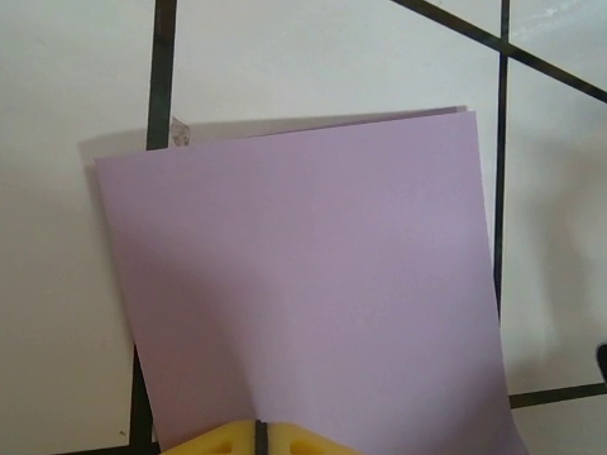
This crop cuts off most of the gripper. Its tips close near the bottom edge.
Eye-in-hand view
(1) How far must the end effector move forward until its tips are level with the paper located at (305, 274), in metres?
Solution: 0.023 metres
